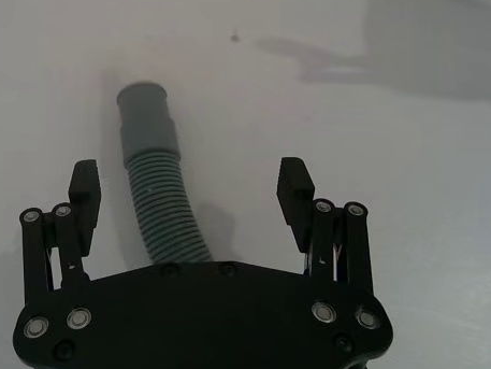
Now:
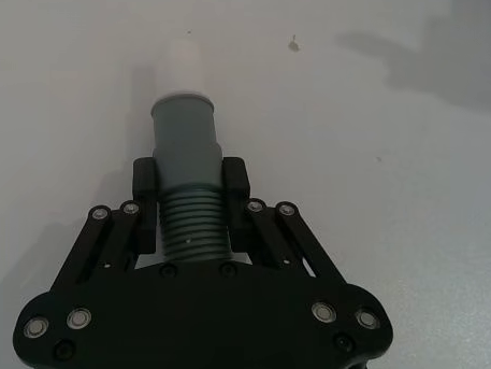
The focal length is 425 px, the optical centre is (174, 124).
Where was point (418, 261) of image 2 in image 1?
[343, 193]
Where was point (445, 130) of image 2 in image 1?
[364, 90]
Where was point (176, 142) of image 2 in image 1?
[138, 118]
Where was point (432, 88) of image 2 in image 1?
[352, 58]
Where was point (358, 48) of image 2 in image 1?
[288, 34]
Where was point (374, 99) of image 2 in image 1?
[303, 72]
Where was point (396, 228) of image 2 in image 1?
[325, 169]
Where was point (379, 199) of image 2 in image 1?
[310, 149]
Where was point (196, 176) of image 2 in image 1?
[153, 140]
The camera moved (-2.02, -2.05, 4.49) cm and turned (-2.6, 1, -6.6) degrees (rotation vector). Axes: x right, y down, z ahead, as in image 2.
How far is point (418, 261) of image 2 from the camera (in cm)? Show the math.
Match in image 1: (343, 193)
Lens distortion: small
Corrected for the turn = (343, 193) rotated by (2.6, -1, 6.6) degrees = (325, 191)
Parallax in x = 325 - 418 = -93 px
Pixels from centre = 325 - 174 = 151 px
Depth = (focal length * move right - pixels from centre * move ahead) / parallax = (425 * (-2.02) - 151 * 4.49) / (-93) = (-858.5 - 677.99) / (-93) = -1536.49 / (-93) = 16.5 cm
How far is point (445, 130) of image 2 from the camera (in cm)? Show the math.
Match in image 1: (364, 90)
Lens distortion: small
Corrected for the turn = (364, 90) rotated by (2.6, -1, 6.6) degrees = (360, 92)
Parallax in x = 360 - 445 = -85 px
Pixels from centre = 360 - 174 = 186 px
Depth = (focal length * move right - pixels from centre * move ahead) / parallax = (425 * (-2.02) - 186 * 4.49) / (-85) = (-858.5 - 835.14) / (-85) = -1693.64 / (-85) = 19.9 cm
